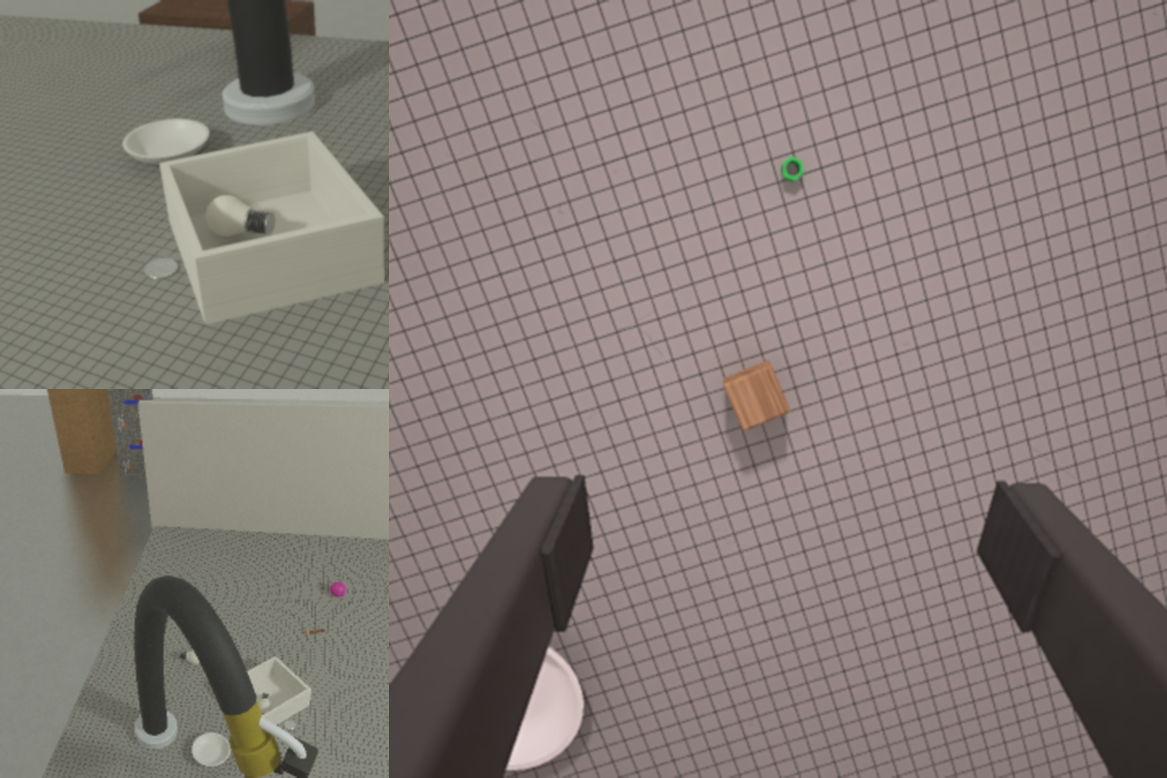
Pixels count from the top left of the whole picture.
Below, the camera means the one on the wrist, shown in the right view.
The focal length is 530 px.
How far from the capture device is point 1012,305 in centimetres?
27.3

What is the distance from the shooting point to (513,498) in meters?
0.269

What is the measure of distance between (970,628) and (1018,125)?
26.3cm

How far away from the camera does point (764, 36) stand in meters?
0.243

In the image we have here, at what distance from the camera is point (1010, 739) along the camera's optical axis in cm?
31.5

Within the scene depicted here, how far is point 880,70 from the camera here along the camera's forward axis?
25.0 cm

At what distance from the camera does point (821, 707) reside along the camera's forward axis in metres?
0.303

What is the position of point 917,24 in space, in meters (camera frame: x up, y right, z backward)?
(0.168, 0.064, -0.248)

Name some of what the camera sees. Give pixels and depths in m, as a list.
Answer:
- cube (755, 396): 0.246 m
- nut (791, 161): 0.249 m

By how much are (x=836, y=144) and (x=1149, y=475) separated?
24.0 cm

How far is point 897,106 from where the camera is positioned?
25.3 centimetres

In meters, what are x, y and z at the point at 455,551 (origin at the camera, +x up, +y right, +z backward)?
(-0.085, -0.170, -0.271)

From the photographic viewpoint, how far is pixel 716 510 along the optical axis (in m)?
0.279

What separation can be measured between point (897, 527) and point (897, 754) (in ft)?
0.458
